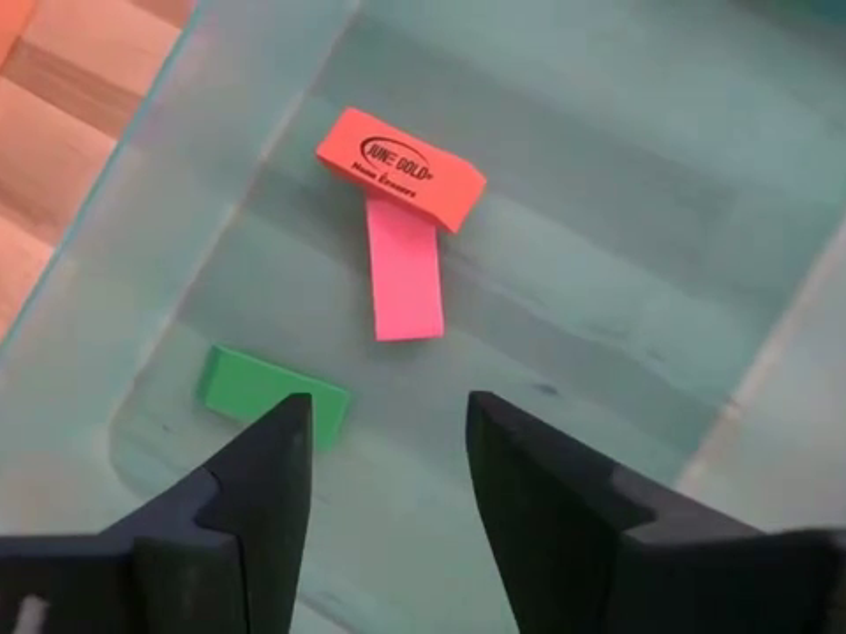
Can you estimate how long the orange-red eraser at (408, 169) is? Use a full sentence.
Judging from the image, the orange-red eraser at (408, 169) is about 5.0 centimetres long.

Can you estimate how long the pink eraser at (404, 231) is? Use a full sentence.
Judging from the image, the pink eraser at (404, 231) is about 4.2 centimetres long.

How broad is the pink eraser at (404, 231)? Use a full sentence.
The width across the pink eraser at (404, 231) works out to 2.0 centimetres.

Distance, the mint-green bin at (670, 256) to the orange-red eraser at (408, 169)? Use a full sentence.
Measured in 3D, the distance from the mint-green bin at (670, 256) to the orange-red eraser at (408, 169) is 8.8 centimetres.

